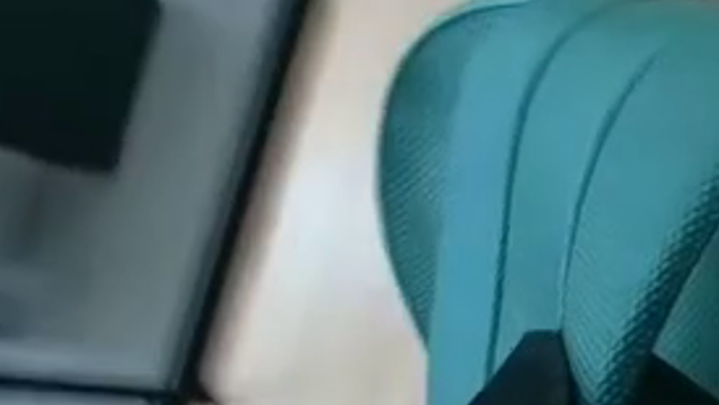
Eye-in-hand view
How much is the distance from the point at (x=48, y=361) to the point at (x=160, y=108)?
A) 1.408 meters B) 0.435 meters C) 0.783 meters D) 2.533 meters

C)

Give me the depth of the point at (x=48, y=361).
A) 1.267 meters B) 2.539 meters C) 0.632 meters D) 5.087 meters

B)

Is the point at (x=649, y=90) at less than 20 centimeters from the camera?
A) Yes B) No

A)

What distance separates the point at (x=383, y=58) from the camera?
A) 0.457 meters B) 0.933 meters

A)

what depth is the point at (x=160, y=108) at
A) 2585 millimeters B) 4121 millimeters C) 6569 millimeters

A)

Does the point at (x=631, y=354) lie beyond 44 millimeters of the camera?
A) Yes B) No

A)

